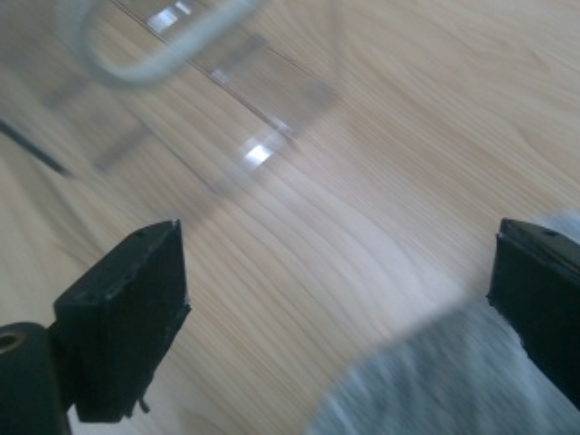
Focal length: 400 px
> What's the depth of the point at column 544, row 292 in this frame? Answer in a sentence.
The camera is separated from the point at column 544, row 292 by 3.0 inches.
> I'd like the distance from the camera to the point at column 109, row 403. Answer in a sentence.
The point at column 109, row 403 has a depth from the camera of 2.6 inches.
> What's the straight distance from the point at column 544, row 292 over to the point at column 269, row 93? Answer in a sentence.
The point at column 544, row 292 and the point at column 269, row 93 sit about 8.5 inches from each other.
